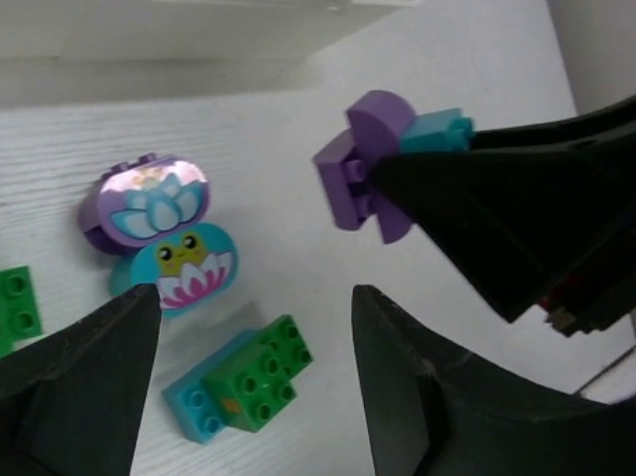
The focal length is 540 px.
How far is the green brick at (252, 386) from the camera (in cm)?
28.1
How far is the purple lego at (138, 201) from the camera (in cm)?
27.4
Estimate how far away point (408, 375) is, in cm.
8.9
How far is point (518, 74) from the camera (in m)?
0.571
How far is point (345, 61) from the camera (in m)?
0.416
